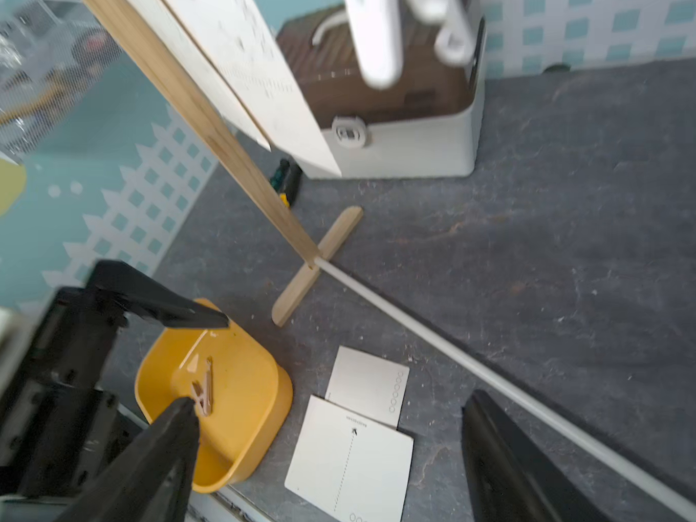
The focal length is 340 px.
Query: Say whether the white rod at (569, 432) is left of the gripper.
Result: no
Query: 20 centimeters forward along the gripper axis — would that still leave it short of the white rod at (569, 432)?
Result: no
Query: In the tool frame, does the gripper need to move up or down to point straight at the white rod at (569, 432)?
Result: down
